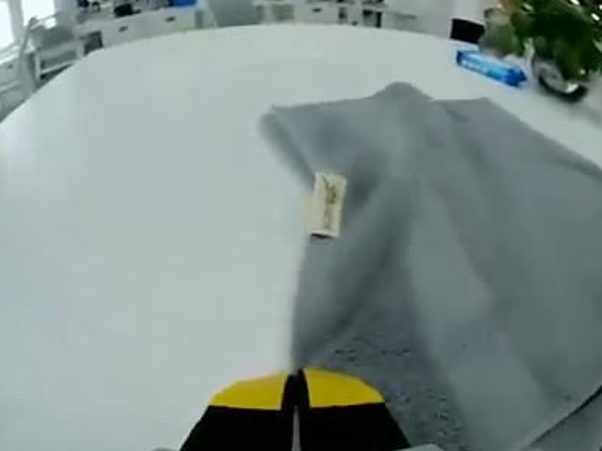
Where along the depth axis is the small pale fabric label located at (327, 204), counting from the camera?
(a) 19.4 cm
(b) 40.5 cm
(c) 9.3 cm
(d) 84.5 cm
(a) 19.4 cm
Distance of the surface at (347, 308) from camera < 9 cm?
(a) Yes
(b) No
(b) No
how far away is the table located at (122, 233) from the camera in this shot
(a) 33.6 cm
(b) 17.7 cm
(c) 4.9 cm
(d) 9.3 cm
(b) 17.7 cm
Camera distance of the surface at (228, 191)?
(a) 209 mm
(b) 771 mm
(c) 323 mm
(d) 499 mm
(a) 209 mm
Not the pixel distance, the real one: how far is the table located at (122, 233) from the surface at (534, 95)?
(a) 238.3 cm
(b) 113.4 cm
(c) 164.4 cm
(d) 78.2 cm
(d) 78.2 cm
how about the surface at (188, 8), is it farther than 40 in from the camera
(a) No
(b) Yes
(b) Yes
